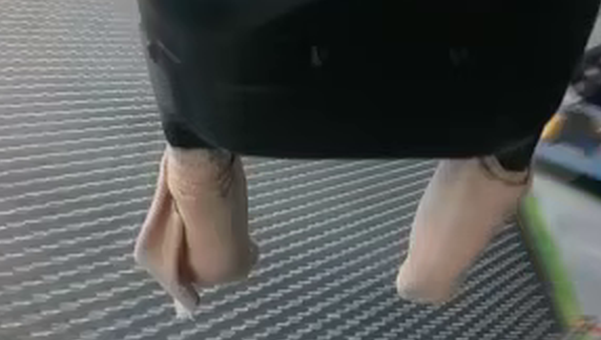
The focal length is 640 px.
depth of point (520, 225)
No need to be exact. Tell me briefly.
Answer:
The distance between the lens and point (520, 225) is 0.91 meters.
Estimate the distance between the camera and point (293, 244). No need to be exact. Answer in a sentence.
Answer:
In this image, the depth of point (293, 244) is roughly 0.63 meters.
What is the depth value of point (312, 177)? No need to be exact. Tell me briefly.
Answer:
The camera's distance to point (312, 177) comes out to 0.74 meters.
Does point (276, 269) sit beyond the 0.3 meters mark from the camera? Yes or no?
Answer:
yes
What depth does the camera see point (564, 244) at? No need to be exact. Tell me briefly.
Answer:
The camera sees point (564, 244) at a depth of 0.92 meters.
Tell me the distance from the viewpoint to point (32, 322). No need to be exact. Tell me briefly.
Answer:
From the lens, point (32, 322) is about 0.43 meters away.
How far off is point (173, 320) from whoever took this picture? No need to be exact. Tell me briefly.
Answer:
The camera sees point (173, 320) at a depth of 0.49 meters.
